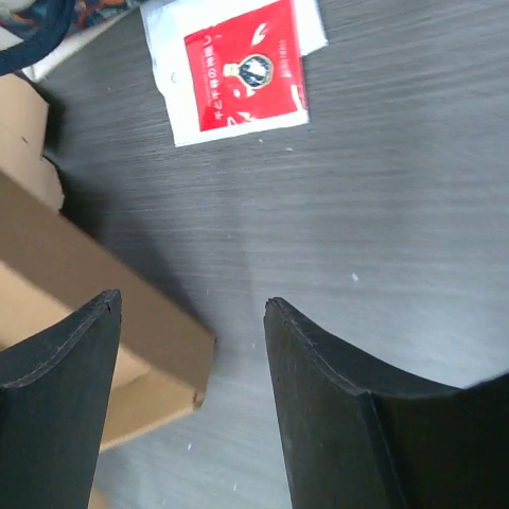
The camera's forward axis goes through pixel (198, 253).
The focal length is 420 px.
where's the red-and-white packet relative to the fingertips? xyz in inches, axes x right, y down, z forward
(0.8, -5.9, 5.0)
